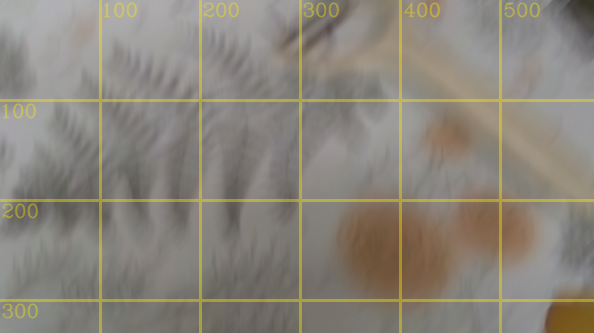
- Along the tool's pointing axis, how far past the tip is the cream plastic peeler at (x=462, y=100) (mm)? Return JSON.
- {"value_mm": 151}
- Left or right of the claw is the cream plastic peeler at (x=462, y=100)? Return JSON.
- {"value": "right"}
